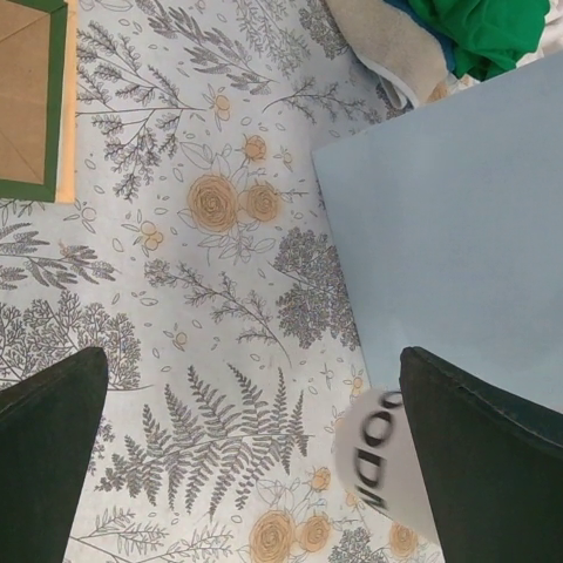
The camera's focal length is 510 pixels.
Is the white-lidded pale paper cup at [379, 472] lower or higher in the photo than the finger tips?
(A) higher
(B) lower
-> B
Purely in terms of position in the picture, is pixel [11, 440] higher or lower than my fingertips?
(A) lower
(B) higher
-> A
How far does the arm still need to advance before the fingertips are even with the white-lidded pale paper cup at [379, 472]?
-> 0.7 cm
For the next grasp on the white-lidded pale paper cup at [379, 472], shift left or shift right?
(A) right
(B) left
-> A
